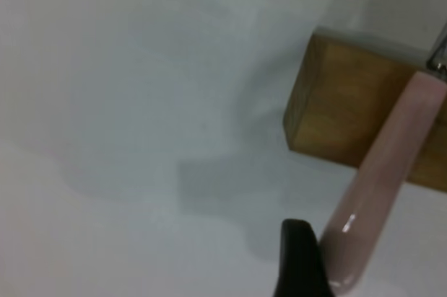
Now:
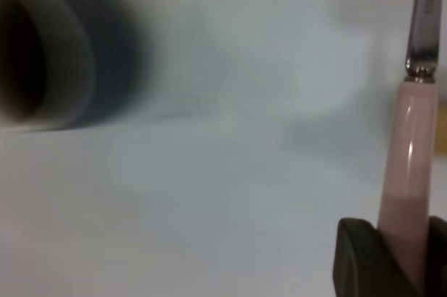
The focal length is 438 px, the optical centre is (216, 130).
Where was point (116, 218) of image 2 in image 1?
out of view
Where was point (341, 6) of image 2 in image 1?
out of view
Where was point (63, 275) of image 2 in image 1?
out of view
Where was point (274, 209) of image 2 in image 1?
[82, 214]
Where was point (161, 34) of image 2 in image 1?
out of view
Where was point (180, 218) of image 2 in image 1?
out of view
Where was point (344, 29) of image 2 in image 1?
out of view
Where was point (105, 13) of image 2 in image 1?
out of view
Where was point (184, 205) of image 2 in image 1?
out of view
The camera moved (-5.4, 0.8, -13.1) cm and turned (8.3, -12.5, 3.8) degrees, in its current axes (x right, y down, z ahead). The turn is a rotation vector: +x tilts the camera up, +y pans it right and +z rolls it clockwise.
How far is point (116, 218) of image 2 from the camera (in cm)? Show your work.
Match in image 1: out of view, so can't triangulate
Depth by eye ~ 35.4 cm
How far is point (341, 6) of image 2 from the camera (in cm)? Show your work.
Match in image 1: out of view, so can't triangulate
Depth by eye ~ 27.3 cm
